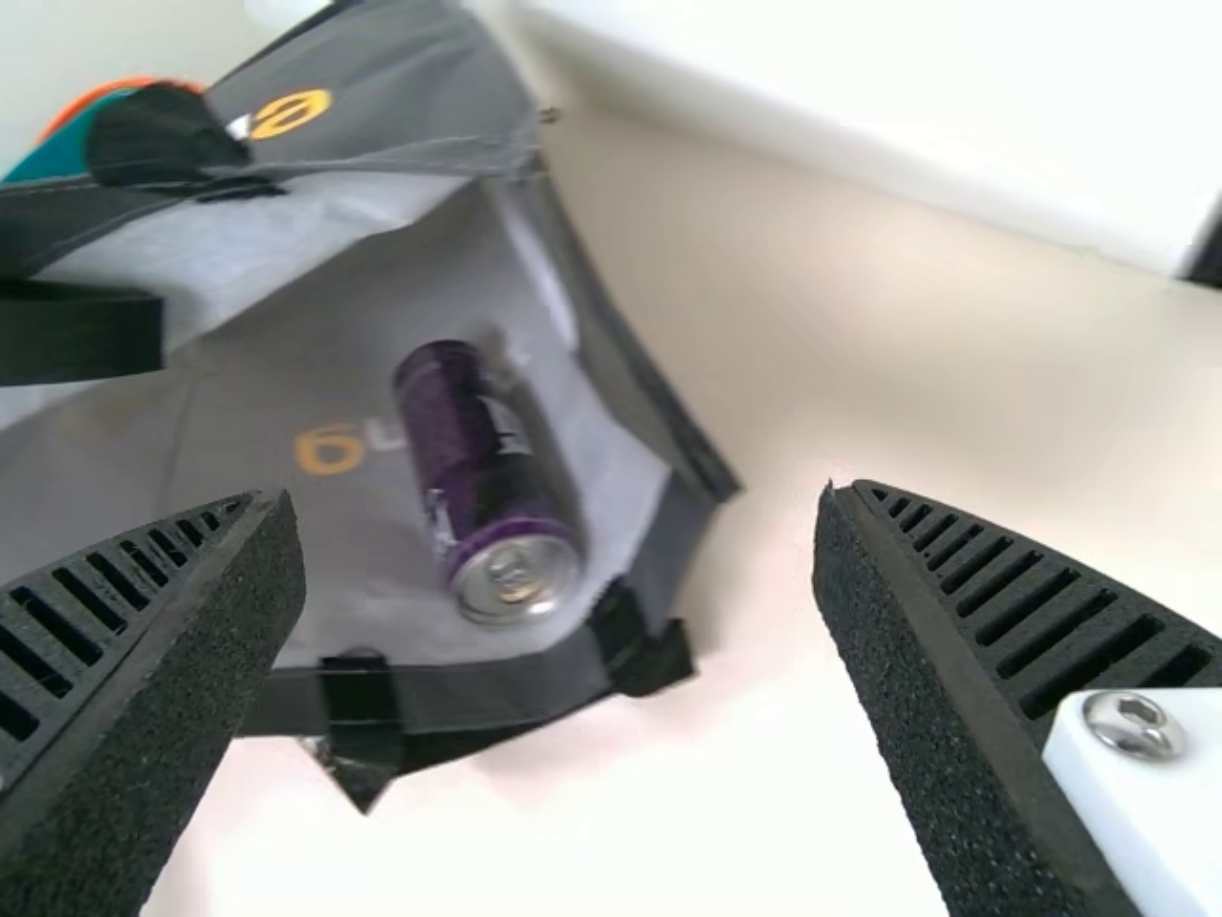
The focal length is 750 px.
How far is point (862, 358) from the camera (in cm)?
38.9
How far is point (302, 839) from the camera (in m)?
0.38
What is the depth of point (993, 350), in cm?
36.8
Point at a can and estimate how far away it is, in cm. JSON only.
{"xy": [503, 543], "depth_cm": 31.1}
